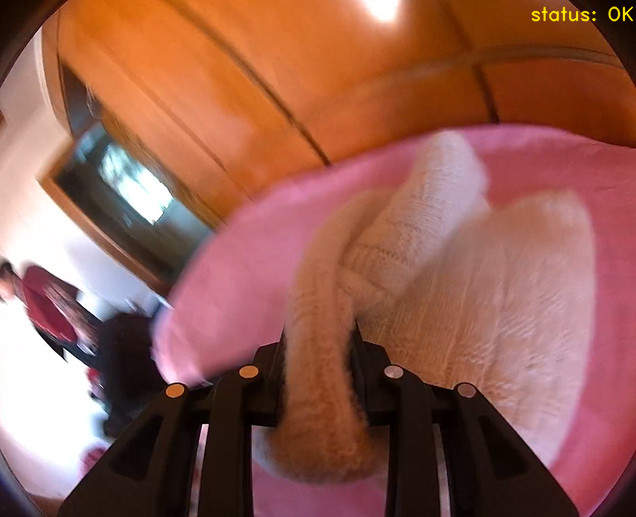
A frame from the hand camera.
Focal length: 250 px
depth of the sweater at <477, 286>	185 millimetres
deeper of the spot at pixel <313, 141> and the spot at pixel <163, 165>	The spot at pixel <163, 165>
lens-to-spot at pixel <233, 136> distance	542 millimetres
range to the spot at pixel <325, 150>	510 millimetres
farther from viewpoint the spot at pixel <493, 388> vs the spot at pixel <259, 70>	The spot at pixel <259, 70>
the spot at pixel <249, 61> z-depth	344 millimetres
